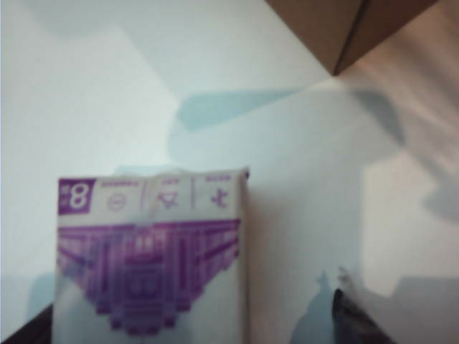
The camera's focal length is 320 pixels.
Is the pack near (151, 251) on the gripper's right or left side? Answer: For the pack near (151, 251), it's left.
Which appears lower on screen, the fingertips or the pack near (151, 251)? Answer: The fingertips are lower in the frame.
